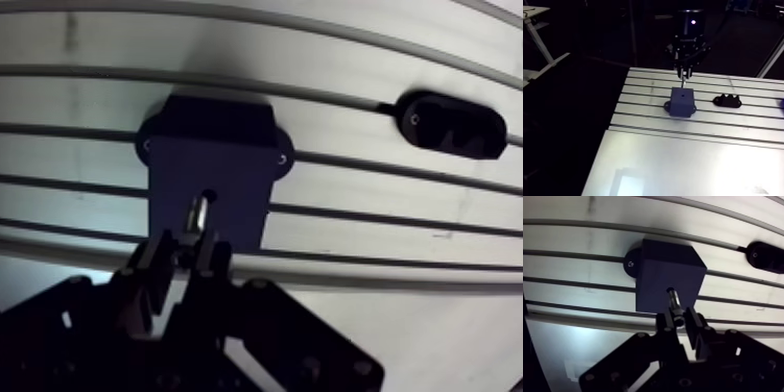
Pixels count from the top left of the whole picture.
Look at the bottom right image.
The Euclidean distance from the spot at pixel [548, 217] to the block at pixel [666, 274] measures 18.2 centimetres.
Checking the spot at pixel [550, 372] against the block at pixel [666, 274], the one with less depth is the block at pixel [666, 274].
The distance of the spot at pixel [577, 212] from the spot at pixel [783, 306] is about 44.5 centimetres.
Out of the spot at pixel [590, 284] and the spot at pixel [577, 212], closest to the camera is the spot at pixel [577, 212].
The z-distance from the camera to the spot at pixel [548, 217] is 23.8 centimetres.
